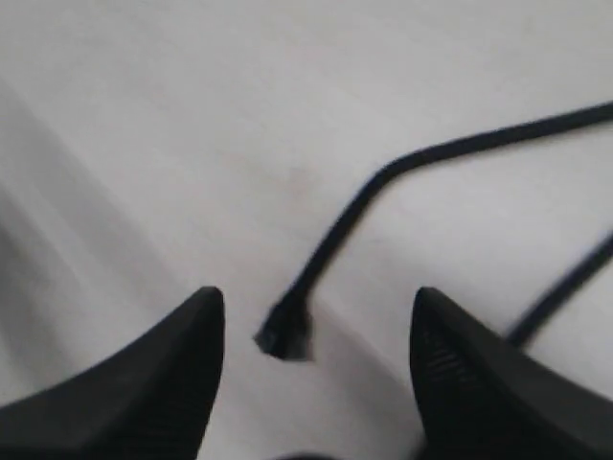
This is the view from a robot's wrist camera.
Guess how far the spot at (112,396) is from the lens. 6.7 cm
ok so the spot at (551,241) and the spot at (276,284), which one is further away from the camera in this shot the spot at (276,284)
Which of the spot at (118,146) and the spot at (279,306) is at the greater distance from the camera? the spot at (118,146)
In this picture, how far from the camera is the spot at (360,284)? 19.3 cm
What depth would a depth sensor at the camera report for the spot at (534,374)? 7.8 cm
